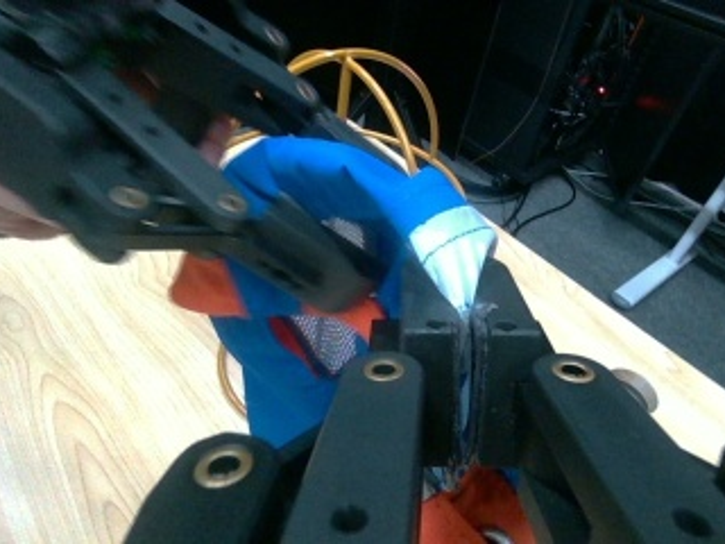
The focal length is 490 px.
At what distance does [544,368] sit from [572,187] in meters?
2.062

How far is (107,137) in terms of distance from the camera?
0.112 meters

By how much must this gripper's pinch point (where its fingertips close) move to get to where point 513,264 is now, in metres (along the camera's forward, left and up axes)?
(0.441, -0.156, 0.016)

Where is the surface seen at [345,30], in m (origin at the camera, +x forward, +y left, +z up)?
(1.476, 0.047, 0.723)

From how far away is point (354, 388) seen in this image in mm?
67

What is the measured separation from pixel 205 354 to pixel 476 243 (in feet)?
1.177

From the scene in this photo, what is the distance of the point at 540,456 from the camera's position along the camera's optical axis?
71mm

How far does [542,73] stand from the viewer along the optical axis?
142.0 cm

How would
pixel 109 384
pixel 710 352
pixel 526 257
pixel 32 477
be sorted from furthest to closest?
pixel 710 352, pixel 526 257, pixel 109 384, pixel 32 477

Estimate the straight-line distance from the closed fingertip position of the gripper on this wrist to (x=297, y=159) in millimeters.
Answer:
51

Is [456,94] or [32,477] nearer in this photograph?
[32,477]

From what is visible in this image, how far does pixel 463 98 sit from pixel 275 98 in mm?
1487

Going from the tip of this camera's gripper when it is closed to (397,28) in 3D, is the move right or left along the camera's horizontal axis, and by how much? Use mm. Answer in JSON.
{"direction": "right", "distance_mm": 91}

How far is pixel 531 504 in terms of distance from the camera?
0.072 meters

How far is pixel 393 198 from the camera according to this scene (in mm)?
103

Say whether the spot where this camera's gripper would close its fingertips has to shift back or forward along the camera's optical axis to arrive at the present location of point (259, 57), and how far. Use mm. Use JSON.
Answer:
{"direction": "forward", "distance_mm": 47}

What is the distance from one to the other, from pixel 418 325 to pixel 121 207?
6.5 centimetres

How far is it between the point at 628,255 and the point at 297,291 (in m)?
1.785

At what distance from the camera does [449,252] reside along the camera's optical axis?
9.4 centimetres

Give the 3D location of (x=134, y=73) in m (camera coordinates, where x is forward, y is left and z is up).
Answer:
(0.152, 0.068, 0.060)

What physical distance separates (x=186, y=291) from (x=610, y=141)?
208.1cm

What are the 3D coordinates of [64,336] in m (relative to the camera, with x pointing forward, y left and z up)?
(0.409, 0.236, -0.051)

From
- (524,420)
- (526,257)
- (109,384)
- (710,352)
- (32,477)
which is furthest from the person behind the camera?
(710,352)

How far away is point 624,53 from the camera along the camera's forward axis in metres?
1.749

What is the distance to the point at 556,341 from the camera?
1.552ft

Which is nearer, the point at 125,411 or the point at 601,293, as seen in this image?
the point at 125,411
